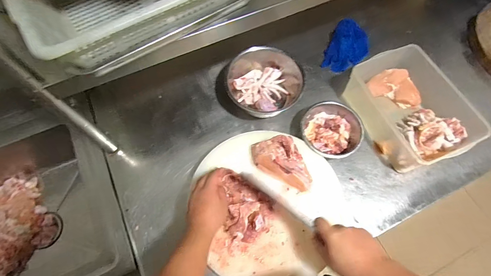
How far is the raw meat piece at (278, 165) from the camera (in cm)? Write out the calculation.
Endpoints: (275, 136), (301, 192)
Physical span ≈ 14.8 cm
Span in pixels = √((301 − 275)² + (192 − 136)²) = 62 px
Focal length ≈ 270 px
Distance = focal length × physical span ÷ span in pixels = 270 × 14.8 ÷ 62 = 64.5 cm
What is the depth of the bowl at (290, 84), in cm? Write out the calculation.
Endpoints: (224, 82), (304, 82)
Physical span ≈ 23.4 cm
Span in pixels = 304 − 224 = 80 px
Distance = focal length × physical span ÷ span in pixels = 270 × 23.4 ÷ 80 = 79.0 cm
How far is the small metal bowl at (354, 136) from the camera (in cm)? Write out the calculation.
Endpoints: (300, 129), (363, 129)
Physical span ≈ 17.3 cm
Span in pixels = 363 − 300 = 63 px
Distance = focal length × physical span ÷ span in pixels = 270 × 17.3 ÷ 63 = 74.1 cm
